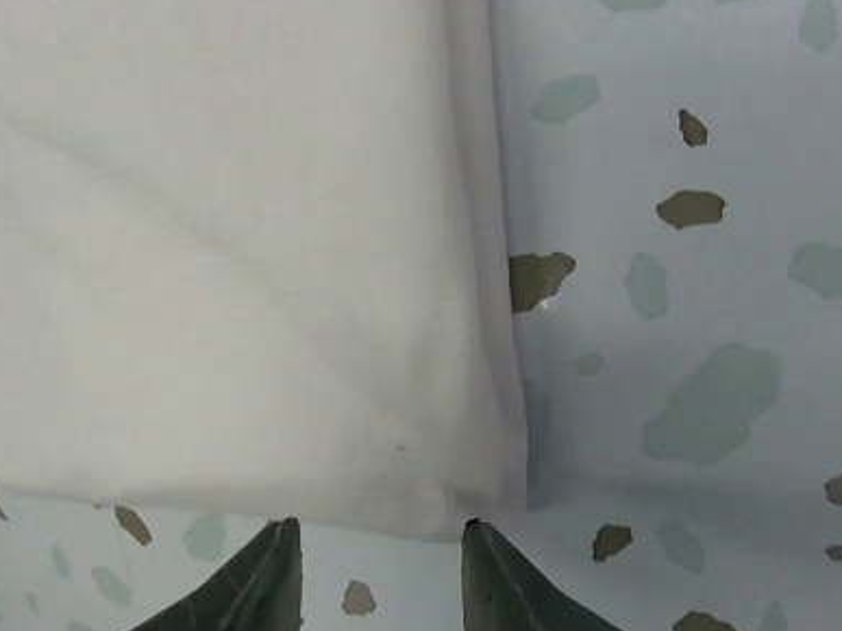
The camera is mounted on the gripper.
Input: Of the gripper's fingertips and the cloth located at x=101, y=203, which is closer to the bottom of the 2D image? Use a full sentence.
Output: The gripper's fingertips are nearer the bottom of the 2D image than the cloth located at x=101, y=203.
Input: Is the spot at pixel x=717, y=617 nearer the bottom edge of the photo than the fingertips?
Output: Yes.
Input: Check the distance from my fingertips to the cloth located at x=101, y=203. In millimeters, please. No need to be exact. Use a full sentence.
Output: The separation between the fingertips and the cloth located at x=101, y=203 measures 92 mm.
